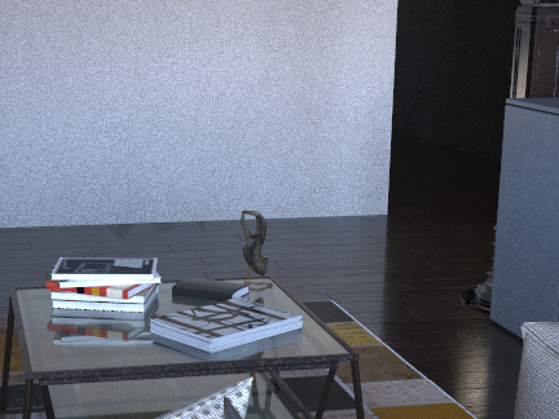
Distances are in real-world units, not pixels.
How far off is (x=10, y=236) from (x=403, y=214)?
2200 mm

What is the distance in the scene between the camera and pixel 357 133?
6383mm

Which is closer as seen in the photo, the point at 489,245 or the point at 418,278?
the point at 418,278

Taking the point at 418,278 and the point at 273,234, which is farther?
the point at 273,234

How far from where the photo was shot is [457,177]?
7.86 metres

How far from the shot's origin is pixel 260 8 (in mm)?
6109

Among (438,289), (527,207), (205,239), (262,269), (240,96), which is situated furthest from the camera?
(240,96)

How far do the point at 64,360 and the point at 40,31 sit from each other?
3592 mm

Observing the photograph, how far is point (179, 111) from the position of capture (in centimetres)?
609

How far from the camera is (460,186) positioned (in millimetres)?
7489

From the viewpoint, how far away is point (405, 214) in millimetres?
6540

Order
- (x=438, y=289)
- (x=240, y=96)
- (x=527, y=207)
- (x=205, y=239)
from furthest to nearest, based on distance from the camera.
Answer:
(x=240, y=96), (x=205, y=239), (x=438, y=289), (x=527, y=207)

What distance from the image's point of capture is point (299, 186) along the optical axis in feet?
20.8

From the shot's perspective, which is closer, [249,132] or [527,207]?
[527,207]

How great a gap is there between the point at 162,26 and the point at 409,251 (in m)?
1.73

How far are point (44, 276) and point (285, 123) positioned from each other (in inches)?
72.5

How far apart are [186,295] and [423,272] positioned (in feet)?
7.44

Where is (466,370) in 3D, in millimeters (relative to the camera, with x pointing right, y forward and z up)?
(617, 3828, -534)

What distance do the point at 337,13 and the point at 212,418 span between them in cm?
509

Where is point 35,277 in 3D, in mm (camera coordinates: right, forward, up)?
(-1061, 4926, -294)

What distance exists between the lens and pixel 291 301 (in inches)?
121

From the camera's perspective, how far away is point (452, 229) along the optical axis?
6.13 meters

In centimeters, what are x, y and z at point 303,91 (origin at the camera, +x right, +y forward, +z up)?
(12, 626, 63)
